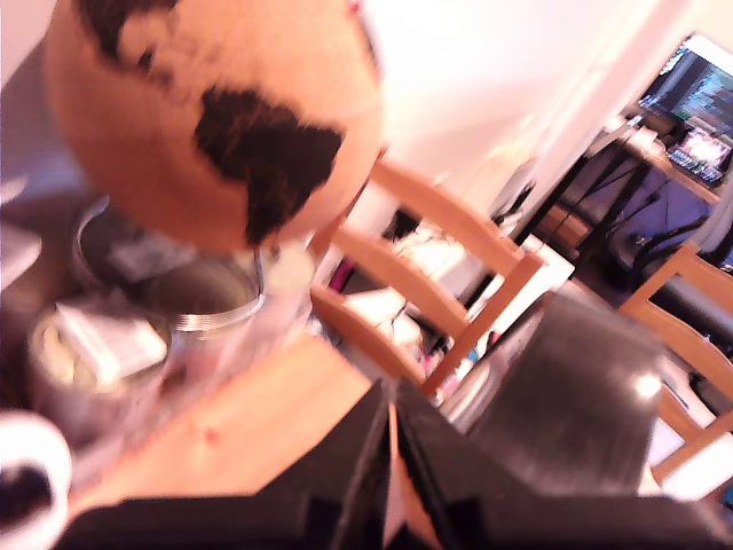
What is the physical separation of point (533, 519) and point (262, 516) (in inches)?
1.12

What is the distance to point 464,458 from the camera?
0.293ft

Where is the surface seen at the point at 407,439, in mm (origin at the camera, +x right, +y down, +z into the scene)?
(7, 33, 103)

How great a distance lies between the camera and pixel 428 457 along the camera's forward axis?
0.090 m

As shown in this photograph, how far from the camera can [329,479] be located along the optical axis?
84 mm

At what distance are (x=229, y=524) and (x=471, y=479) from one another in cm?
4.2

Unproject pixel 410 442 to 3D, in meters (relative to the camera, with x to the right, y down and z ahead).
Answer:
(0.008, 0.032, 0.099)

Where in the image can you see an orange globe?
[217,109]

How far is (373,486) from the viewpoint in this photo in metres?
0.099

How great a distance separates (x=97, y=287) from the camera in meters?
0.434

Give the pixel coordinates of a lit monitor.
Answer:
(698,96)

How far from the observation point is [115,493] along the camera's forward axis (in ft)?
1.416

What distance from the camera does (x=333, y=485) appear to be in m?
0.082

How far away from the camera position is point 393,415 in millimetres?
114
